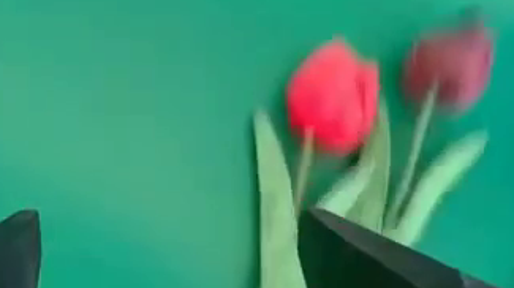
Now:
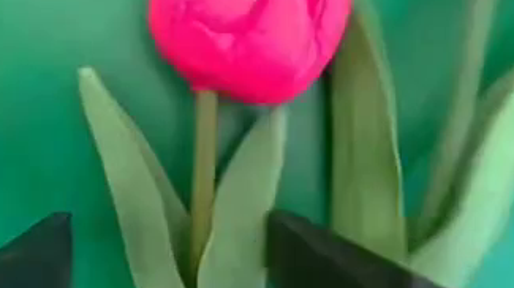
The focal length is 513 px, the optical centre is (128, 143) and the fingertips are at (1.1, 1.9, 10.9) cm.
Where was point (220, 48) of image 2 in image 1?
[321, 113]
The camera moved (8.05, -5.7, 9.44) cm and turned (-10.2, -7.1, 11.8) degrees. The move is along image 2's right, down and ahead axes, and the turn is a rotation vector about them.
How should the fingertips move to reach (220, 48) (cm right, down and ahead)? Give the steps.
Match in image 1: (321, 113)
Lens distortion: small
With the camera's turn undone = (321, 113) rotated by (10.2, 7.1, -11.8) degrees = (384, -35)
Disparity in x = 384 - 220 = 164 px
Pixels from centre = 384 - 128 = 256 px
Depth = (focal length * move right - pixels from centre * move ahead) / disparity = (513 * 8.05 - 256 * 9.44) / 164 = (4129.65 - 2416.64) / 164 = 1713.01 / 164 = 10.4 cm
Right of the camera = (x - centre x) * depth / focal length = (220 - 128) * 10.4 / 513 = 1.9 cm
Down from the camera = (y - centre y) * depth / focal length = (48 - 143) * 10.4 / 513 = -1.9 cm
Offset = (right, down, depth) - fingertips = (1.9, -1.9, 10.4) - (1.1, 1.9, 10.9) = (0.8, -3.8, -0.5) cm
Between the fingers? no
